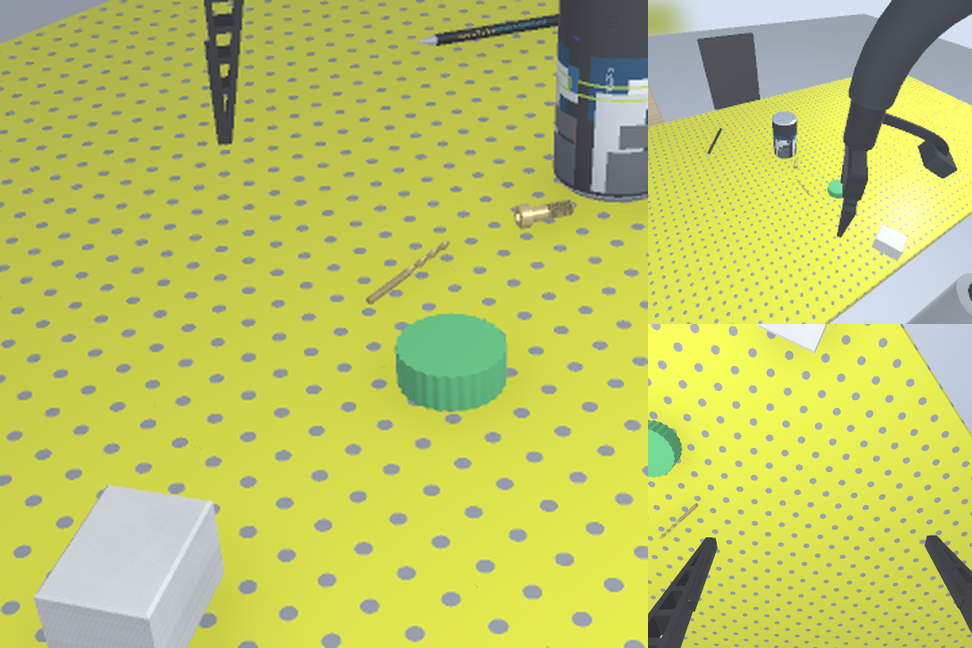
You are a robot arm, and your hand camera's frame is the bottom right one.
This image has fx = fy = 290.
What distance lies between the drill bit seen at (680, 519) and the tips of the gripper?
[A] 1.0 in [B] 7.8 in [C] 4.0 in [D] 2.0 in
[B]
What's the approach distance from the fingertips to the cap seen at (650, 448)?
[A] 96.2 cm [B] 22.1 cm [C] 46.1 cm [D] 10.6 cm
[D]
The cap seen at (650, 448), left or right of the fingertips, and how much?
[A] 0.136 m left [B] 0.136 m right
[A]
